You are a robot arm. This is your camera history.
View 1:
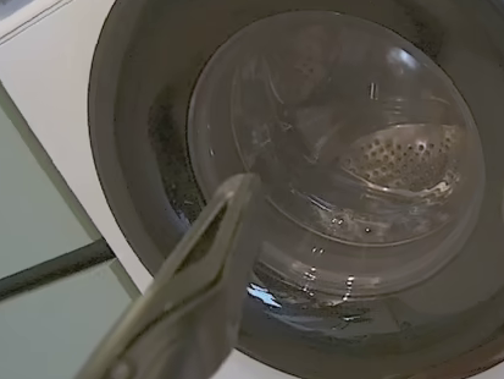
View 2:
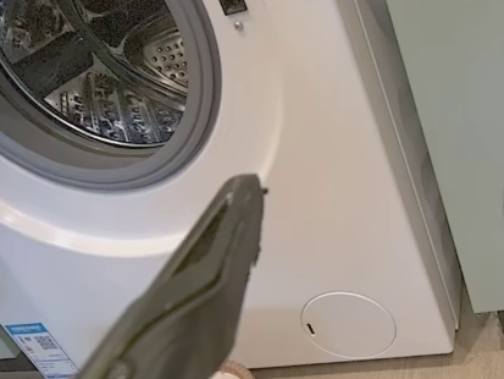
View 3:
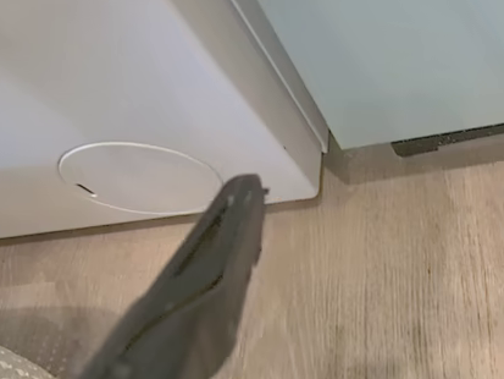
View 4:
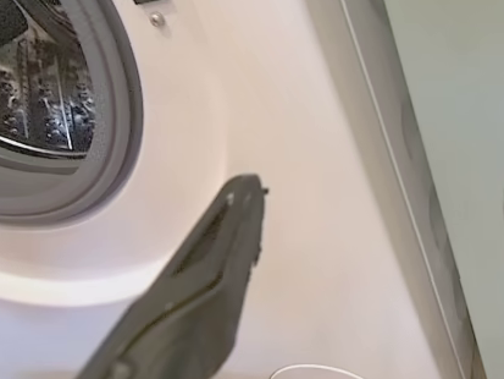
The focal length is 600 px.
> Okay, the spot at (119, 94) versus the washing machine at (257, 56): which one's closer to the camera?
The washing machine at (257, 56)
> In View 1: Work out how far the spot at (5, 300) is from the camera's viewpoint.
Roughly 85.8 centimeters
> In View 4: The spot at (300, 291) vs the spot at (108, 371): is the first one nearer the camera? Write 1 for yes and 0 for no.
0
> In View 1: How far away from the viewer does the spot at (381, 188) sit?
Roughly 59.7 centimeters
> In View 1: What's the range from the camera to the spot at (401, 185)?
Roughly 58.6 centimeters
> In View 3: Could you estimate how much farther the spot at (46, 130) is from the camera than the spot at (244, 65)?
Roughly 5.4 centimeters
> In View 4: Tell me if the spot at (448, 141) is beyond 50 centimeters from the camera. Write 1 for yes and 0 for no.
0
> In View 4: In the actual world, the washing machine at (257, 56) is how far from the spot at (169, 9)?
Roughly 6.3 centimeters
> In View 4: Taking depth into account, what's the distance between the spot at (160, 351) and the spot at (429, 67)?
Roughly 26.9 centimeters
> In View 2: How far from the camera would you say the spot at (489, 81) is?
Roughly 48.7 centimeters
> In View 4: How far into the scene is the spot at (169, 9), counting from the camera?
Roughly 35.3 centimeters
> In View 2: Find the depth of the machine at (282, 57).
Roughly 53.0 centimeters
